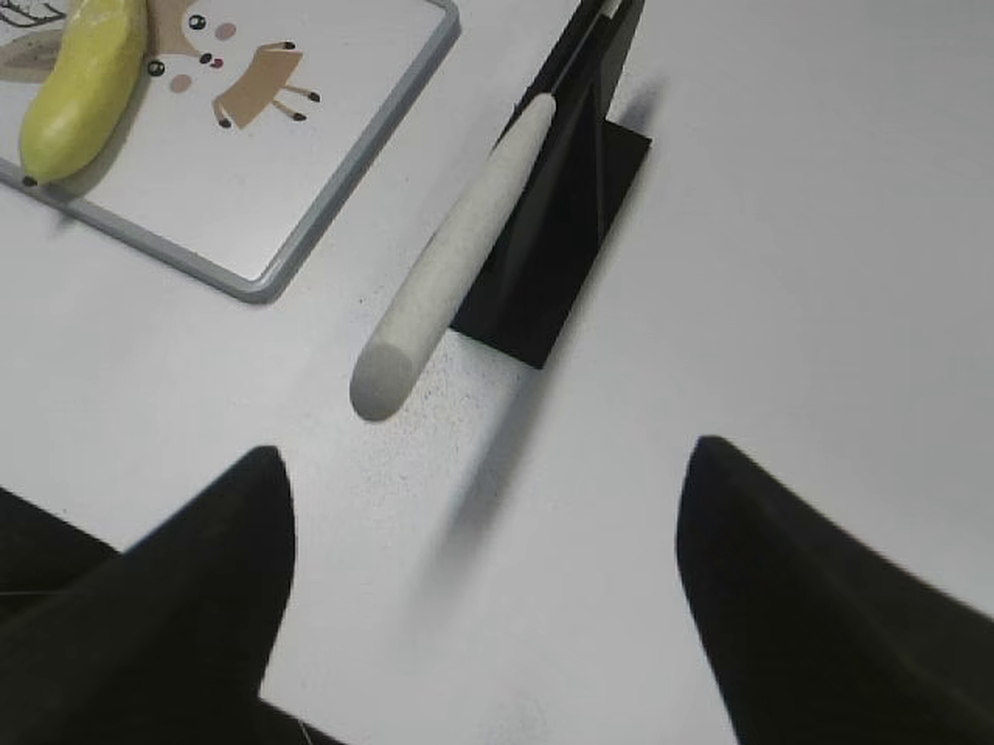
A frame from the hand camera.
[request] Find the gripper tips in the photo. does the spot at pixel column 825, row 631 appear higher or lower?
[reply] lower
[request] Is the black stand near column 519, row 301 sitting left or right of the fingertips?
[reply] right
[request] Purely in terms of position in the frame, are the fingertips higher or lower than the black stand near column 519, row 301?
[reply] lower
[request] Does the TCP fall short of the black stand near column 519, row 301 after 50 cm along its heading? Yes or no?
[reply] no
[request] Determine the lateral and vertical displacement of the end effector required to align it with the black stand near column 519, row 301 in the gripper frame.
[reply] 1.8 cm to the right, 6.7 cm down
